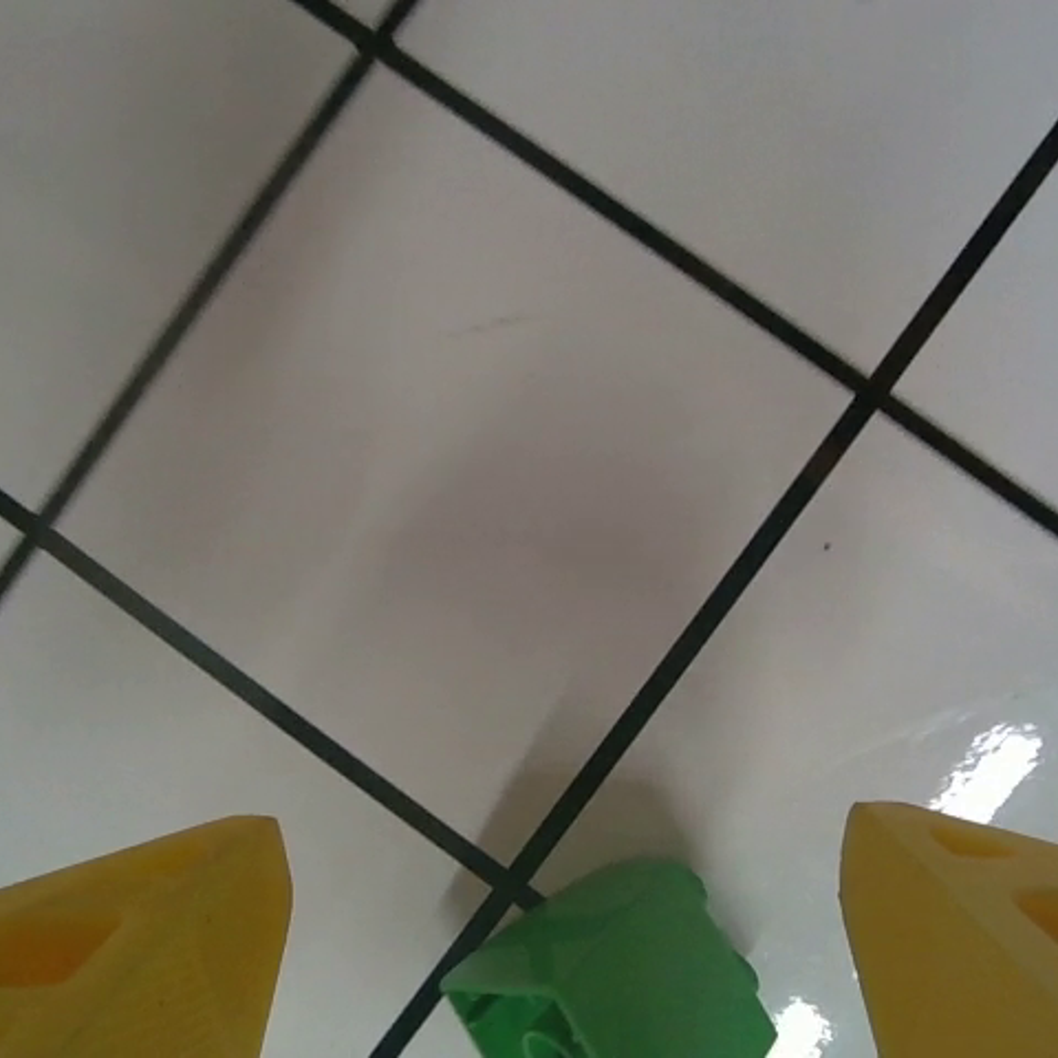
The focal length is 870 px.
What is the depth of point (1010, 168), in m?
0.14
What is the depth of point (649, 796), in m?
0.14
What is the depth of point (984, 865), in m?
0.07
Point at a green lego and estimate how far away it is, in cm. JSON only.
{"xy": [609, 975], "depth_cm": 11.8}
